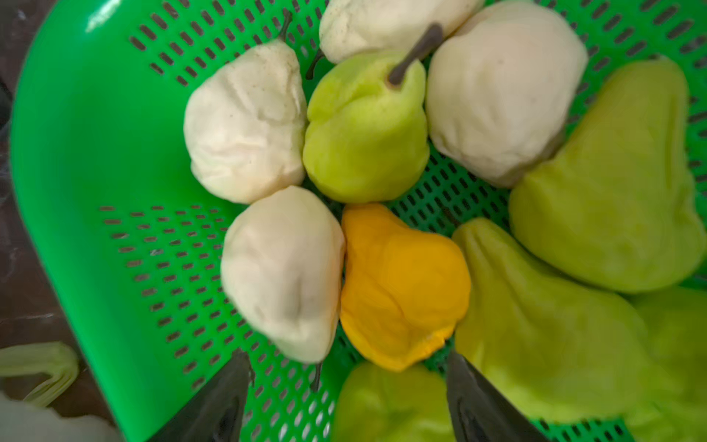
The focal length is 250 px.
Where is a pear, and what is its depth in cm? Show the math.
Location: (366, 149)
Endpoints: (309, 104), (425, 117)
Size in pixels = √((425 − 309)² + (117 − 104)²) = 117 px
Real size ≈ 5.9 cm
Distance from the camera = focal length × real size ÷ size in pixels = 250 × 5.9 ÷ 117 = 12.6 cm
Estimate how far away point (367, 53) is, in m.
0.126
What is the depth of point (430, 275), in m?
0.113
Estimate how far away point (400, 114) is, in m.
0.107
